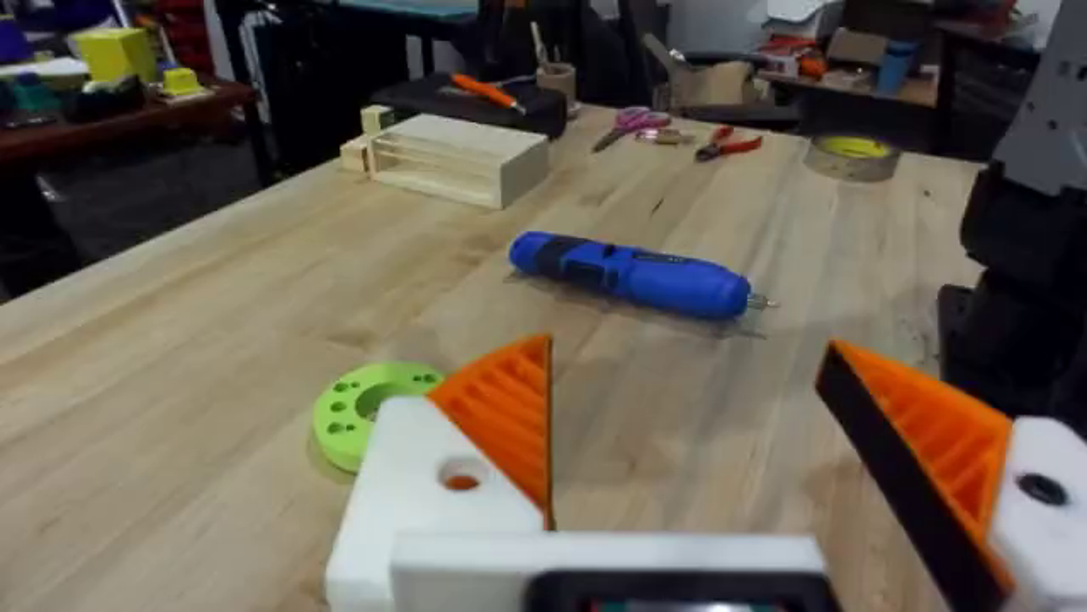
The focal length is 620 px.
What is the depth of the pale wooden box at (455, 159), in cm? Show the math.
Physical size ≈ 21.2 cm
Edge pixels: (370, 144), (544, 176)
Size in pixels = sqrt((544 - 370)^2 + (176 - 144)^2) = 177 px
Depth = focal length * physical size / size in pixels = 620 * 21.2 / 177 = 74.3 cm
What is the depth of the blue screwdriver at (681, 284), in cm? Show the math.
Physical size ≈ 23.2 cm
Edge pixels: (510, 250), (776, 304)
Size in pixels = sqrt((776 - 510)^2 + (304 - 250)^2) = 271 px
Depth = focal length * physical size / size in pixels = 620 * 23.2 / 271 = 53.1 cm
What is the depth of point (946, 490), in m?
0.14
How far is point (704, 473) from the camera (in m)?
0.37
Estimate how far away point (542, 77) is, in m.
0.90
